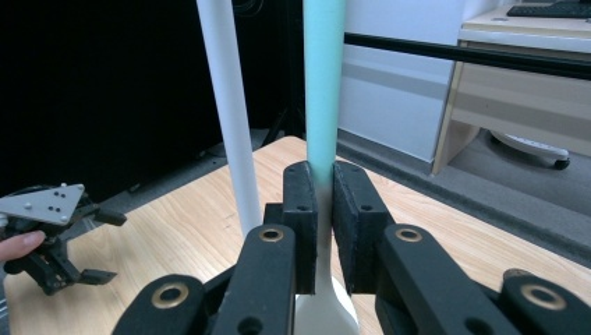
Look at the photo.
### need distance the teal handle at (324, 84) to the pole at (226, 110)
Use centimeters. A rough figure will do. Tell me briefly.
Just about 12cm.

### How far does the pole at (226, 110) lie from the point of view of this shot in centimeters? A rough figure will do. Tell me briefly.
19cm from the camera.

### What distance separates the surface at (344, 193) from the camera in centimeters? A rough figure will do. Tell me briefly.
About 9cm from the camera.

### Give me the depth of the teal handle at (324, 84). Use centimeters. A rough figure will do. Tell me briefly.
Approximately 8cm.

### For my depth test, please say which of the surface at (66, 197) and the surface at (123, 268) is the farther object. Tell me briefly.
Looks like the surface at (123, 268).

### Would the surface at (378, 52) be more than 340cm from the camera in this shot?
No.

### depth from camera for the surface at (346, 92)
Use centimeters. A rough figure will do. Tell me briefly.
183cm.

